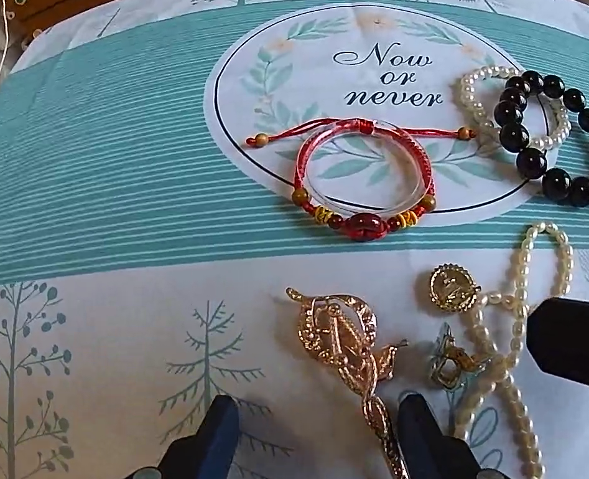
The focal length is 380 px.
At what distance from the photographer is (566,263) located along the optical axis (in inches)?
5.33

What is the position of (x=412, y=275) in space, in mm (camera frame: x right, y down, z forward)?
(45, 13, 141)

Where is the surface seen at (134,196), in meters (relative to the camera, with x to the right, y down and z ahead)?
(-0.077, -0.023, 0.173)

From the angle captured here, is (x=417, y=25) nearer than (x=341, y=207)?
No

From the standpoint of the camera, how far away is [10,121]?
0.233 meters

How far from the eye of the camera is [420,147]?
166 mm

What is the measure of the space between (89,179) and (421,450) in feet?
0.641

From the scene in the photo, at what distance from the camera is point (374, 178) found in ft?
0.543

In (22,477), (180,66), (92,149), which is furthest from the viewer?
(180,66)

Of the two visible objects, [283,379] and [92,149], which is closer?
[283,379]

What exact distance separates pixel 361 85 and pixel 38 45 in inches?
13.67

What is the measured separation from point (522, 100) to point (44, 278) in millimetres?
257

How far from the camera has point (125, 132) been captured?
0.648 feet

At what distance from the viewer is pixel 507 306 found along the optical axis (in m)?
0.130

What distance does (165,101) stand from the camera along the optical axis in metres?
0.207

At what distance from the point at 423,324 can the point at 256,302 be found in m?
0.062

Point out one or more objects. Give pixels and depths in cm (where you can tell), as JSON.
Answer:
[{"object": "red cord bracelet", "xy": [359, 179]}, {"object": "printed tablecloth", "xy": [97, 198], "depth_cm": 17.6}, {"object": "gold hairpin", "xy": [347, 336], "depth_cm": 12.7}, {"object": "necklace", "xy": [514, 336]}]

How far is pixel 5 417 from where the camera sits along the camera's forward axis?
124 millimetres
